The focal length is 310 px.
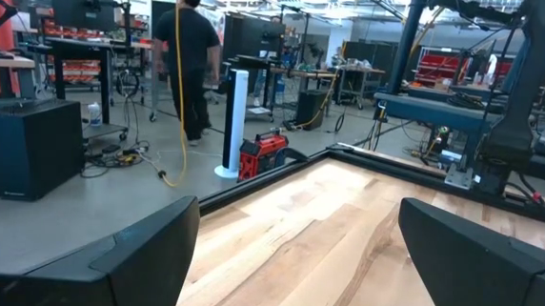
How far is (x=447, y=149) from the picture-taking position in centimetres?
341.2

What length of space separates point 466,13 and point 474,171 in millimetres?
714

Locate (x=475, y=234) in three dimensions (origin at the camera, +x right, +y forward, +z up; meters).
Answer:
(0.051, 0.076, -0.020)

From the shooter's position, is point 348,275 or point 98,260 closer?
point 98,260

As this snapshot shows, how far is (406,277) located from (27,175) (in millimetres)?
2176

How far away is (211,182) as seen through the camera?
8.183ft

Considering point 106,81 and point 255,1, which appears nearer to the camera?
point 106,81

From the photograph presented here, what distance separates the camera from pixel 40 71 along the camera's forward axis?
10.258 ft

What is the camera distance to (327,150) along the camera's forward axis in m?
0.840

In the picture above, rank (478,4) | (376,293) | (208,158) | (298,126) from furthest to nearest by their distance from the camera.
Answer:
1. (298,126)
2. (208,158)
3. (478,4)
4. (376,293)

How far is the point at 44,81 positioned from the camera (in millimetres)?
3124

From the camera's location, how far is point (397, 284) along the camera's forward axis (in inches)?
14.82

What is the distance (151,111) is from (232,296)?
12.449 ft

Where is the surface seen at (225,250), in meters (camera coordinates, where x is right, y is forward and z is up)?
(-0.062, 0.403, -0.128)

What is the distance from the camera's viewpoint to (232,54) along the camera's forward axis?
3475mm

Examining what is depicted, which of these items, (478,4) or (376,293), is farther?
(478,4)

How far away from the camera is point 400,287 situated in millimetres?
373

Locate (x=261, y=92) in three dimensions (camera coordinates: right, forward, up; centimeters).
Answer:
(-16.7, 474.3, 91.8)

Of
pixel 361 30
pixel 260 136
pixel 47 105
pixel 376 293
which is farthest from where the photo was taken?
pixel 361 30

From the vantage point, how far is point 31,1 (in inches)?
135.19

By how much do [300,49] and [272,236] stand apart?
4.866 meters

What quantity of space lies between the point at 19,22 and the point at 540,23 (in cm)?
427.6

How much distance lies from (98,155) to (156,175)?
0.571 metres
